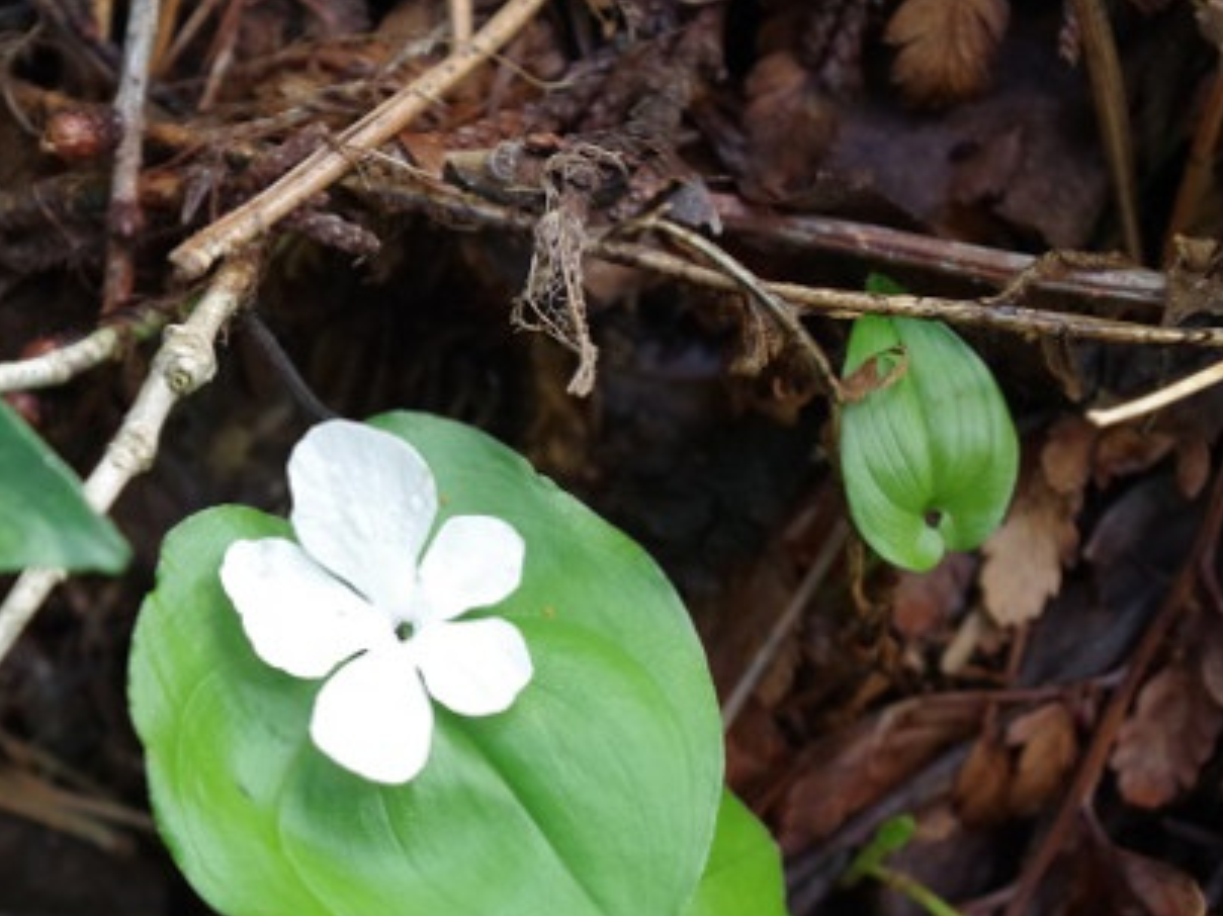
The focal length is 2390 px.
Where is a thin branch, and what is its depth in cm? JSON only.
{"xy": [104, 489], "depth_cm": 19.0}
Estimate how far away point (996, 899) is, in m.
0.233
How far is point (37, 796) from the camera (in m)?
0.277
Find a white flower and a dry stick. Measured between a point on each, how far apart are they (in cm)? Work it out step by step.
White flower: at (380, 602), depth: about 19.7 cm
Dry stick: at (799, 295), depth: about 21.1 cm
Gap across the image: about 4.6 cm
Depth gap = 21.1 - 19.7 = 1.4 cm
Straight-line distance = sqrt(gap across the image^2 + depth gap^2) = sqrt(4.6^2 + 1.4^2) = 4.8 cm
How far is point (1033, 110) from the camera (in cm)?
22.5
